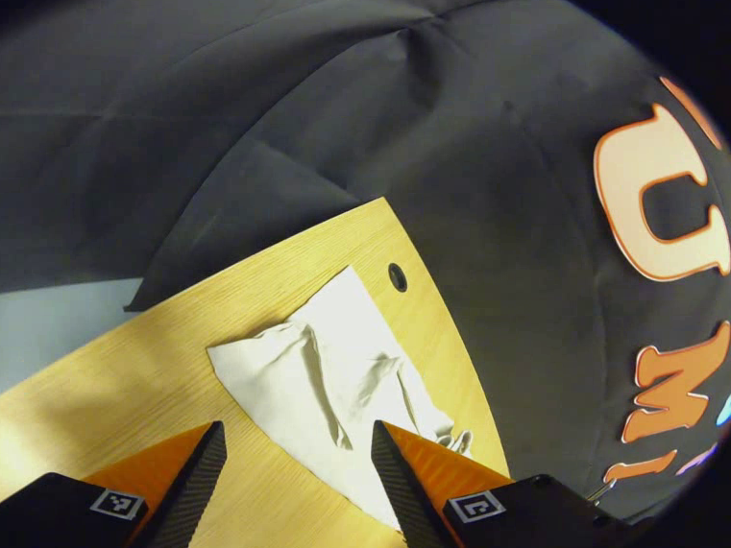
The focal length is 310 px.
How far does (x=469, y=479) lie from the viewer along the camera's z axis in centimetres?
8.2

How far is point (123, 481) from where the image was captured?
0.176 feet

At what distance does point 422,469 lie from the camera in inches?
3.64

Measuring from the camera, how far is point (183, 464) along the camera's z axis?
0.077 meters

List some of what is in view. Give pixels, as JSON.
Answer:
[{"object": "white trousers", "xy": [325, 379]}, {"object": "wooden table", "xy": [118, 398]}]

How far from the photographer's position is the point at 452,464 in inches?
3.74

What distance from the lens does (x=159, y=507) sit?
0.047m

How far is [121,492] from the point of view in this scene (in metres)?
0.045

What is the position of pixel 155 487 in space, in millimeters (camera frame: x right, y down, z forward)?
(-63, 77, 57)

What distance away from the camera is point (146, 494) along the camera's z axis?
0.051 metres
